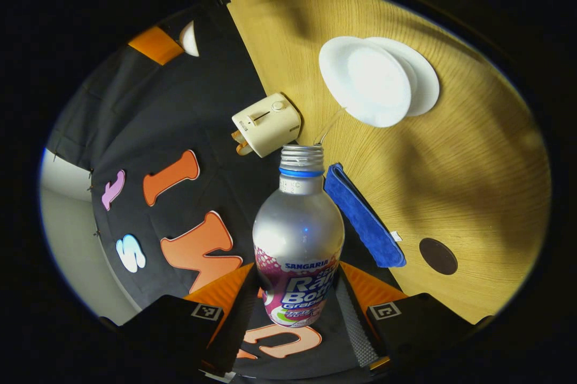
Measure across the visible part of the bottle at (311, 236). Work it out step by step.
Physical span ≈ 5.5 cm
Edge pixels: (252, 236), (344, 236)
Span in the image = 344 − 252 = 92 px
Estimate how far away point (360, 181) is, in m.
0.32
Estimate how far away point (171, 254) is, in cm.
46.0
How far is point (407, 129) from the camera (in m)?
0.14
